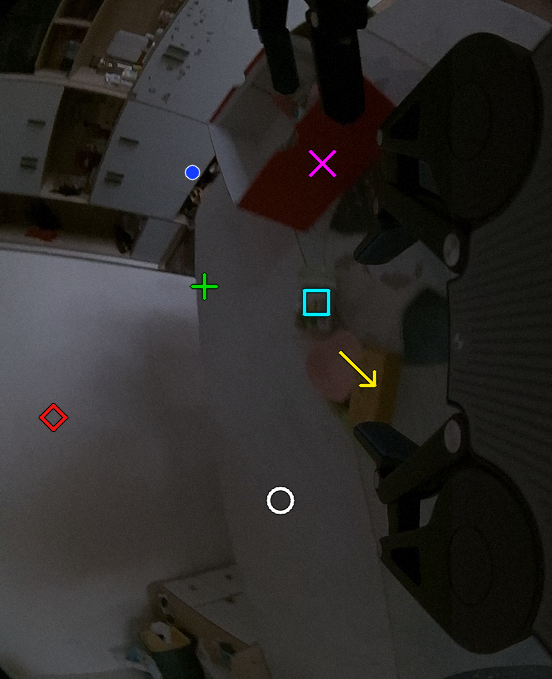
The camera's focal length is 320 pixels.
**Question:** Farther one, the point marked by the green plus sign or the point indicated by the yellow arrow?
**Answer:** point marked by the green plus sign

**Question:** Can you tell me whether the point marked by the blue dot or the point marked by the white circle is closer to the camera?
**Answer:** point marked by the white circle

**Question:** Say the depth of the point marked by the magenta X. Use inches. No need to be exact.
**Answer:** 12

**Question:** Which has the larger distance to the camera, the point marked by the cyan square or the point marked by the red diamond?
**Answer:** point marked by the red diamond

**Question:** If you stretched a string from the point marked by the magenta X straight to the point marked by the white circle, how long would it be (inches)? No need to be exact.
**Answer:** 17

